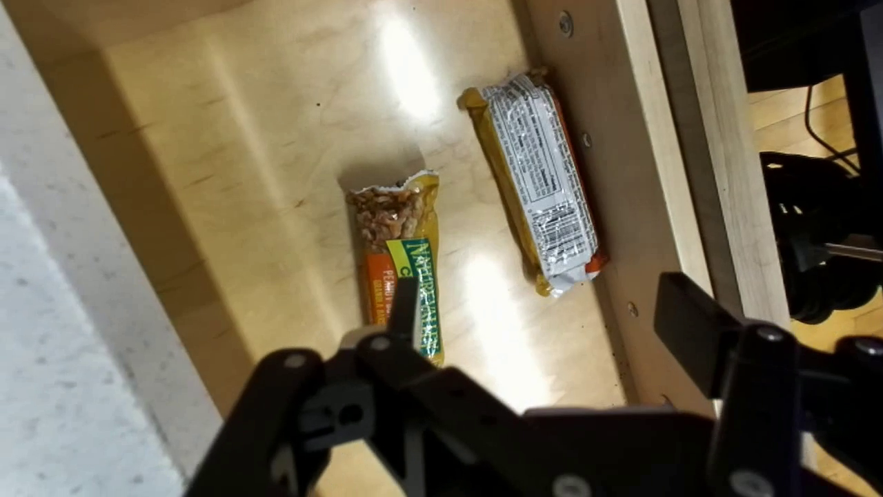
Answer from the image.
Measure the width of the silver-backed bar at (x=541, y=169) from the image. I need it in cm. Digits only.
4.4

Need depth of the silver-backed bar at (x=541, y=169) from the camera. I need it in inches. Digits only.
10.6

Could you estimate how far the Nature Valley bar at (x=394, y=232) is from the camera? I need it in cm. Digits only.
26.3

